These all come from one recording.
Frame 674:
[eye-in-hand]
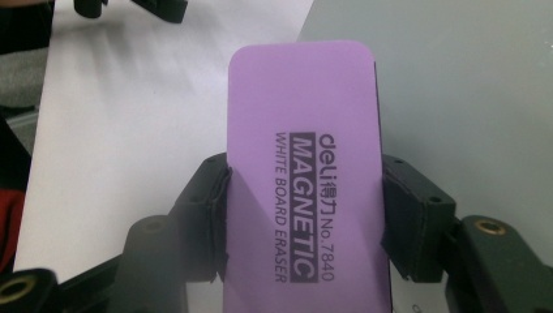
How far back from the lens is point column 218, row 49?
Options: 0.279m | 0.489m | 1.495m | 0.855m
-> 0.279m
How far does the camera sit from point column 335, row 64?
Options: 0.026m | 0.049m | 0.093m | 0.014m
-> 0.093m
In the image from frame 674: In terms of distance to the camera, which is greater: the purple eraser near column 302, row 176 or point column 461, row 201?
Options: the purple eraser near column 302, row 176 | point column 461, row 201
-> point column 461, row 201
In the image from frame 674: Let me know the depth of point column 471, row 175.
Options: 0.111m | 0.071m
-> 0.111m
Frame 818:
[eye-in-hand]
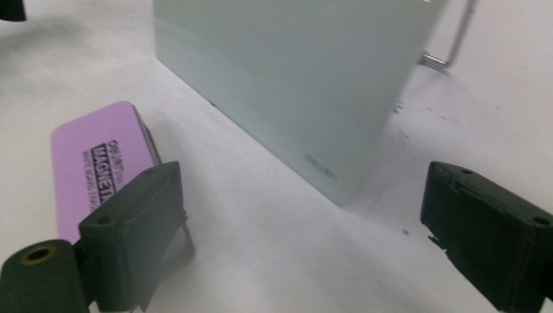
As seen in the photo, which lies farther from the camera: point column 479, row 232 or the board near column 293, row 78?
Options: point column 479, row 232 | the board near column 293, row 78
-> the board near column 293, row 78
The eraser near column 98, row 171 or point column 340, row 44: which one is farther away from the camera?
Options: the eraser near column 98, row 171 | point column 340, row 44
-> the eraser near column 98, row 171
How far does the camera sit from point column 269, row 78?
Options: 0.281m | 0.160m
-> 0.160m
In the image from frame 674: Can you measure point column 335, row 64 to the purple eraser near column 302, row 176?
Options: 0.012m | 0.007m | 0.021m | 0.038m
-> 0.038m
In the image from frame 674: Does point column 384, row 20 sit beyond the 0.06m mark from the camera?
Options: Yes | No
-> Yes
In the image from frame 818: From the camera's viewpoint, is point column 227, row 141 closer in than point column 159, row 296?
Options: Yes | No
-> No
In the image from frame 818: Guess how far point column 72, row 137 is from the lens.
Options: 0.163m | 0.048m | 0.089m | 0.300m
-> 0.163m
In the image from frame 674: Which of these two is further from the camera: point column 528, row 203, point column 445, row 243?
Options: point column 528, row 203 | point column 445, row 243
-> point column 528, row 203
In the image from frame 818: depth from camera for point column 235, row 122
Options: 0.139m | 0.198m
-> 0.198m
